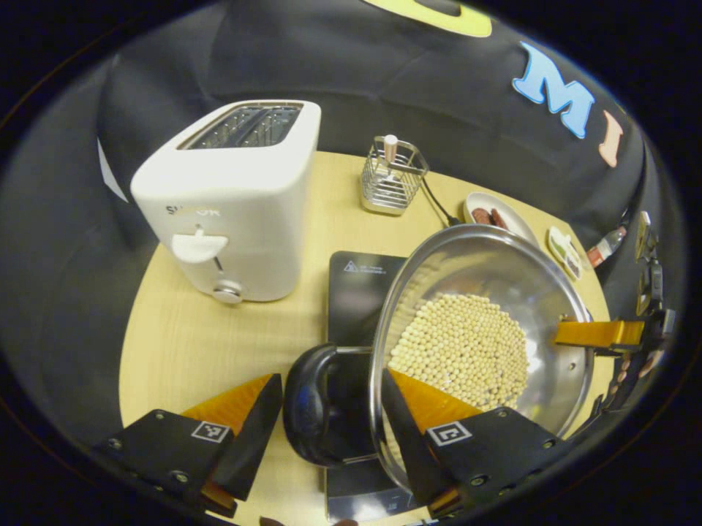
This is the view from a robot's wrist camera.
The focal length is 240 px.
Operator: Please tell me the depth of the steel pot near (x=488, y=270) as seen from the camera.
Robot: Somewhere near 8.6 in.
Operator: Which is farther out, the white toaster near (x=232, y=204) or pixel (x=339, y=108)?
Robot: Pixel (x=339, y=108) is further away.
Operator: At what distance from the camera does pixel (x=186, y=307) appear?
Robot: Looks like 7.8 in.
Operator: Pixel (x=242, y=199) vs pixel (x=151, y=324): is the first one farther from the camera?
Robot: No.
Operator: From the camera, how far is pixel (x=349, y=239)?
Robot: Pixel (x=349, y=239) sits about 11.0 in away.
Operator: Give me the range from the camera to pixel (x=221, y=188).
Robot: Estimated at 3.8 in.
